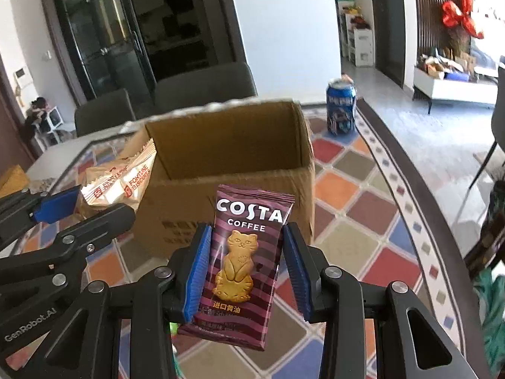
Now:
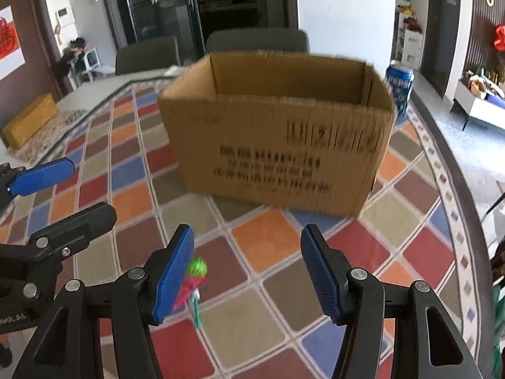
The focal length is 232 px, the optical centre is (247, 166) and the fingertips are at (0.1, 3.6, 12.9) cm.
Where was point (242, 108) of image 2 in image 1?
[174, 189]
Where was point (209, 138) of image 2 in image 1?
[152, 215]
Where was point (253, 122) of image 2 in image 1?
[181, 201]
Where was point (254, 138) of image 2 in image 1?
[189, 212]
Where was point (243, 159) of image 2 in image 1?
[184, 229]
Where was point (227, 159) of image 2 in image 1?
[172, 231]
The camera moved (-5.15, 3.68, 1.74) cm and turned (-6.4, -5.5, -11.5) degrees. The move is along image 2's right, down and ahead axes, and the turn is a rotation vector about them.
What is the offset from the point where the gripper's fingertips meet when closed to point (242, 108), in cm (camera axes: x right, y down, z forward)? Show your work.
Same point in image 1: (174, 189)
Lens distortion: too large to triangulate
Estimated depth ≈ 19.4 cm
Right of the camera ≈ -0.4 cm
Down from the camera ≈ -5.0 cm
From the fingertips = (right, down, depth) - fingertips = (-0.4, -5.0, 19.4) - (0.1, 3.6, 12.9) = (-0.5, -8.6, 6.5) cm
Is that point where the fingertips would close? no
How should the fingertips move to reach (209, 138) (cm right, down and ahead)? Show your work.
Same point in image 1: (152, 215)
Lens distortion: too large to triangulate
Estimated depth ≈ 23.1 cm
Right of the camera = (x - centre x) × depth / focal length = (209 - 247) × 23.1 / 232 = -3.8 cm
Down from the camera = (y - centre y) × depth / focal length = (138 - 166) × 23.1 / 232 = -2.8 cm
From the fingertips = (right, down, depth) - fingertips = (-3.8, -2.8, 23.1) - (0.1, 3.6, 12.9) = (-3.9, -6.4, 10.2) cm
Is that point where the fingertips would close? no
